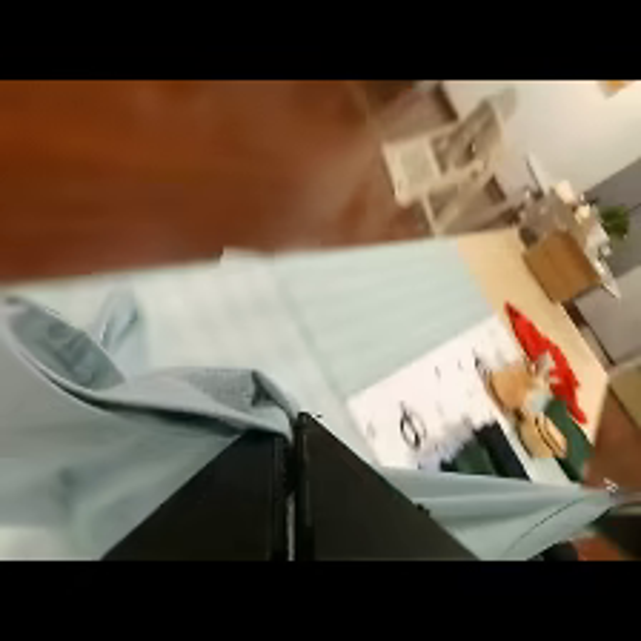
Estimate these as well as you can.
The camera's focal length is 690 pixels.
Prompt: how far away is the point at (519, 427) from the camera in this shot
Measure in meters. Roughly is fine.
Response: 1.8 m.

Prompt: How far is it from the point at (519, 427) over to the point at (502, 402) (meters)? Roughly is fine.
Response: 0.1 m.

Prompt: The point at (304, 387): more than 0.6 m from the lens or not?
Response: Yes.

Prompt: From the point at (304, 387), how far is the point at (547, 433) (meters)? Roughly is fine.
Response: 1.0 m.

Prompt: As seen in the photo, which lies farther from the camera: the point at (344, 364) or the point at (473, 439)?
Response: The point at (473, 439).

